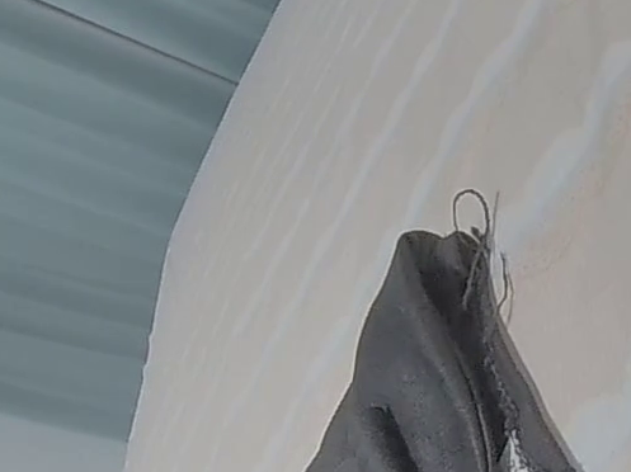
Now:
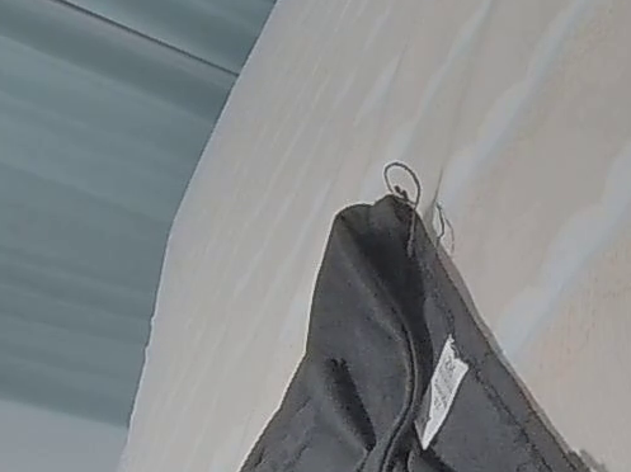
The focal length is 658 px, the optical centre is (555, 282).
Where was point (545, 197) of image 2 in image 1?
[623, 277]
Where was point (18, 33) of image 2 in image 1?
[9, 44]
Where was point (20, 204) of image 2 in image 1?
[15, 218]
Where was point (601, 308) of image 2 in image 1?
out of view
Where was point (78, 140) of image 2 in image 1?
[72, 152]
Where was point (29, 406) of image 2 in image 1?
[27, 421]
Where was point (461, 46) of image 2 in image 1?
[495, 75]
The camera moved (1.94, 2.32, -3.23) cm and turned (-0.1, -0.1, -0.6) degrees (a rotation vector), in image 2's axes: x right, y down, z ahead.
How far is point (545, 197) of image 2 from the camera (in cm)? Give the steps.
In image 1: (623, 277)
Lens distortion: small
Corrected for the turn = (623, 277) rotated by (0.1, 0.1, 0.6) degrees = (624, 277)
Shift in y = 277 - 197 = 80 px
Pixels from centre = 277 - 282 = -5 px
Depth = (focal length × move down - pixels from centre × move ahead) / shift = (658 × 2.32 - (-5) × (-3.23)) / 80 = (1526.56 - 16.15) / 80 = 1510.41 / 80 = 18.9 cm
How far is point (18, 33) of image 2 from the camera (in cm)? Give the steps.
In image 1: (9, 44)
Lens distortion: too large to triangulate
Estimated depth ≈ 128.9 cm
